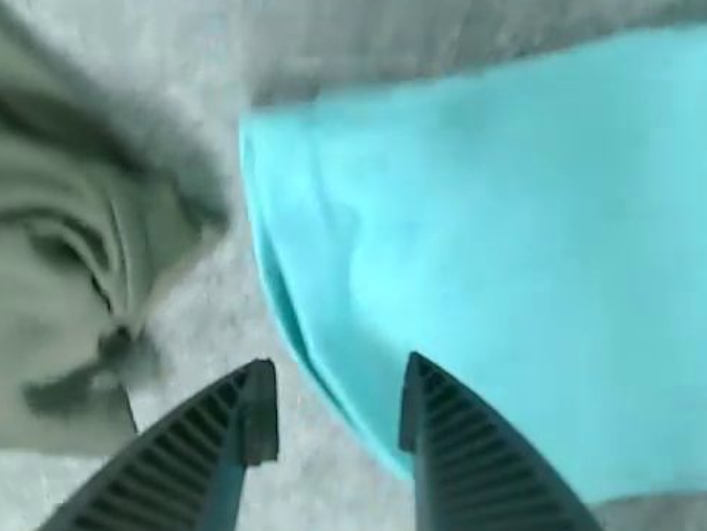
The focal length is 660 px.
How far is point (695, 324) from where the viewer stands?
209mm

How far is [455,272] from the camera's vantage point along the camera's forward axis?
0.204 meters

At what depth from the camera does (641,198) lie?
199 mm

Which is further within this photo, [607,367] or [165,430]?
[607,367]

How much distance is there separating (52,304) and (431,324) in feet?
0.361

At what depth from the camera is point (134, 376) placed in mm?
212

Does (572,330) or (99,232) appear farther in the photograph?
(572,330)

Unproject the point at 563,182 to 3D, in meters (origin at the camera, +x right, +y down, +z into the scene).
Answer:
(0.061, -0.024, 0.198)

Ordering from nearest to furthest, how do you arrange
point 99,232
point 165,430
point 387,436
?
1. point 165,430
2. point 99,232
3. point 387,436

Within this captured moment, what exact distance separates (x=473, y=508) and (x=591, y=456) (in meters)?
0.148

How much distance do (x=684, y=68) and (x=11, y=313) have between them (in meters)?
0.190

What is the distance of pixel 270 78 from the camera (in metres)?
0.190

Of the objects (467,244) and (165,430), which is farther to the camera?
(467,244)

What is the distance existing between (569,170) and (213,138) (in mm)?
105

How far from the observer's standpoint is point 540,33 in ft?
0.616

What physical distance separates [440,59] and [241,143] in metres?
0.062

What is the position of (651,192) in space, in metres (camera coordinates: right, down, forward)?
(0.087, -0.021, 0.199)

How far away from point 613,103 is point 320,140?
8.3 cm

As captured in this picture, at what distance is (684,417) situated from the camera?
0.217 metres

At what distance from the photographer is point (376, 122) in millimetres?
192

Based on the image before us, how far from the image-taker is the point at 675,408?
216mm

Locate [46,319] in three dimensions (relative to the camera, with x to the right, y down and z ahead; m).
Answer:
(-0.075, 0.013, 0.159)

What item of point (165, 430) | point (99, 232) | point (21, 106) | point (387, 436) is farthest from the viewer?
point (387, 436)
